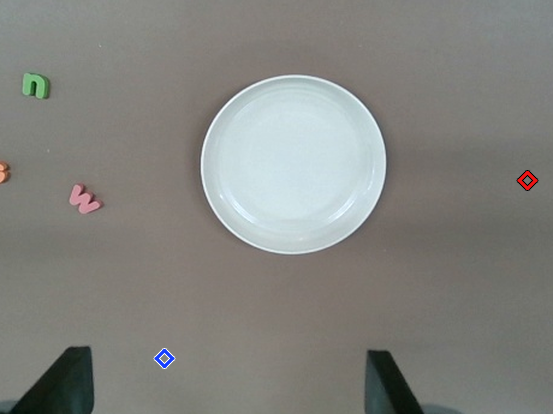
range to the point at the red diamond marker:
53.5 centimeters
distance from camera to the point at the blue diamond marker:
60.6 centimeters
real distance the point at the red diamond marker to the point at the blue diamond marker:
49.3 centimeters
